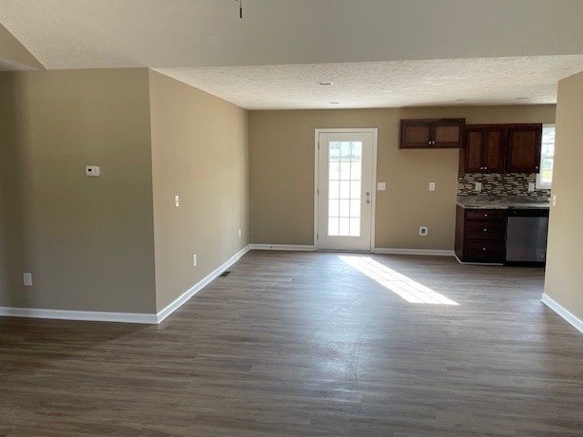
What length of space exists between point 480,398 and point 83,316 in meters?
3.42

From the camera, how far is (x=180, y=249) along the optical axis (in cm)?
436

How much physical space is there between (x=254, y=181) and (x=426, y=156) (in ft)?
9.29

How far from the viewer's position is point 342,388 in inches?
109

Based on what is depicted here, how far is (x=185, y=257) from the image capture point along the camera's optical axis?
451 cm

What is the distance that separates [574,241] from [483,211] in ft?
7.04

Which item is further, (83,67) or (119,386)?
(83,67)

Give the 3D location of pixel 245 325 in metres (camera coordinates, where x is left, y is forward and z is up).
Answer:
(0.42, 3.85, -0.98)

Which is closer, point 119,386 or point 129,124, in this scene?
point 119,386

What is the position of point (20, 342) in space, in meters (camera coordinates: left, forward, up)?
(2.24, 3.47, -1.03)

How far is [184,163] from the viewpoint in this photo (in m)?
4.37

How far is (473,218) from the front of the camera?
603 cm

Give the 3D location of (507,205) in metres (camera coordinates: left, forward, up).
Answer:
(-3.05, 5.98, 0.18)

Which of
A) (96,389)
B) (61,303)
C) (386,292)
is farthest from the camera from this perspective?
(386,292)

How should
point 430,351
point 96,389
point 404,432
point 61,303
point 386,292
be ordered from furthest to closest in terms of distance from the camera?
1. point 386,292
2. point 61,303
3. point 430,351
4. point 96,389
5. point 404,432

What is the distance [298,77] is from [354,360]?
2.60 m

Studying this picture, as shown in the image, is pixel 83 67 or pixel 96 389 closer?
pixel 96 389

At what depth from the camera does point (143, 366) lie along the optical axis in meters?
3.07

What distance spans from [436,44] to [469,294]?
9.34ft

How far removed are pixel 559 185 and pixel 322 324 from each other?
2.73 meters

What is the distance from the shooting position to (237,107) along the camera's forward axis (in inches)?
250

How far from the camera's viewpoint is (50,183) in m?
3.84

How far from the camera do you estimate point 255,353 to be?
3.27 meters
